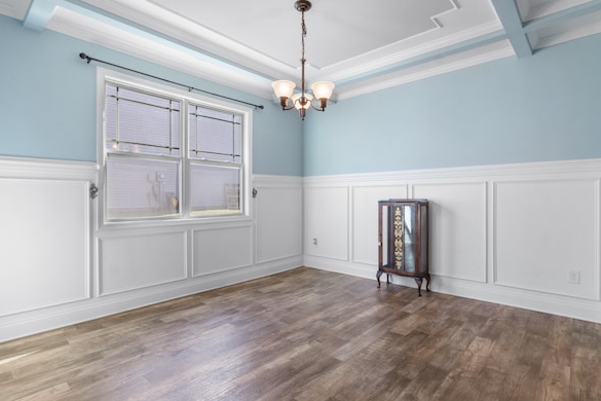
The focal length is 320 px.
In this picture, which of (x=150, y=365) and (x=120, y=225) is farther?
(x=120, y=225)

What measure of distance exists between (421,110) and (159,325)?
3761mm

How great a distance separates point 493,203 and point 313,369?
8.74ft

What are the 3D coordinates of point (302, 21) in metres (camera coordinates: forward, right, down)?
(2.88, 0.02, -1.61)

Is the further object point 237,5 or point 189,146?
point 189,146

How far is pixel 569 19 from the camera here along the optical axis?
8.72 ft

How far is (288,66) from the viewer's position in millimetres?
3954

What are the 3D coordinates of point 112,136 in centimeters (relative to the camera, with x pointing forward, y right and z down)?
(327, -191, -65)

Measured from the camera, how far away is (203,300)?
3585 mm

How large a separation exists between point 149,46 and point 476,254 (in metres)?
4.18

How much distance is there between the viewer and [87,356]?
234 cm

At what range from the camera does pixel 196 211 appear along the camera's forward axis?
398cm

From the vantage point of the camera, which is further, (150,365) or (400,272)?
(400,272)

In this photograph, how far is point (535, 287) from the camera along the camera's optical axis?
10.6 feet

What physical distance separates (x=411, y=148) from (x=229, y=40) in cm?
250

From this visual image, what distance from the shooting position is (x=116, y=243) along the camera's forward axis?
10.5 feet

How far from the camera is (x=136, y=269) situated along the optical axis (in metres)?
3.34

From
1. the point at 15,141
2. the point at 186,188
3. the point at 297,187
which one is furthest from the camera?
the point at 297,187

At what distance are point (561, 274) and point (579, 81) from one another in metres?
1.83

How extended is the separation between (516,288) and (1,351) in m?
4.62

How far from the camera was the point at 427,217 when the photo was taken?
386 centimetres

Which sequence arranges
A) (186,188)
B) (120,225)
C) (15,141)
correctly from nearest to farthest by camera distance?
(15,141) < (120,225) < (186,188)

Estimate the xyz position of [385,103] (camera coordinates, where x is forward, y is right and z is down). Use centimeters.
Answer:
(434, 116, -131)
